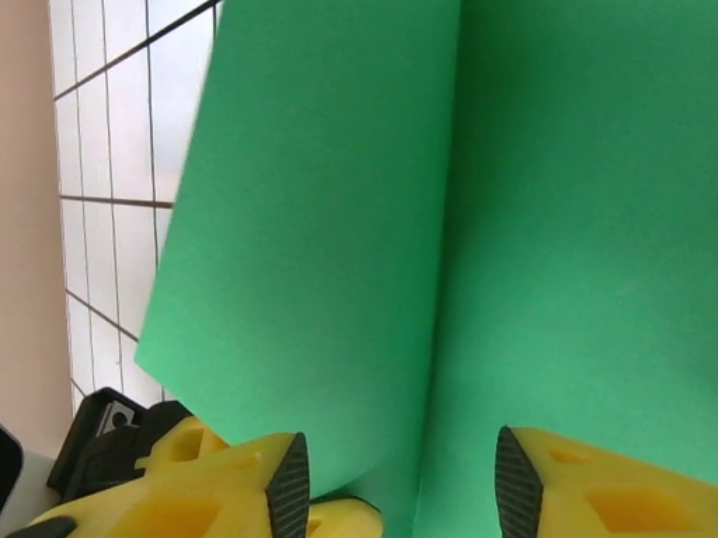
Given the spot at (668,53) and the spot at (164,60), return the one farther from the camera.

the spot at (164,60)

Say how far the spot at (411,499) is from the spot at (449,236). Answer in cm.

8.0 centimeters

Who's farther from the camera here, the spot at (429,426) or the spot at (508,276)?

the spot at (429,426)

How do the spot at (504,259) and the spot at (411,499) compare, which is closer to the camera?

the spot at (504,259)

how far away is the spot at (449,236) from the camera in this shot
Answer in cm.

15.5 centimeters

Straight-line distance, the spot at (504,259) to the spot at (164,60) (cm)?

26.6 centimeters

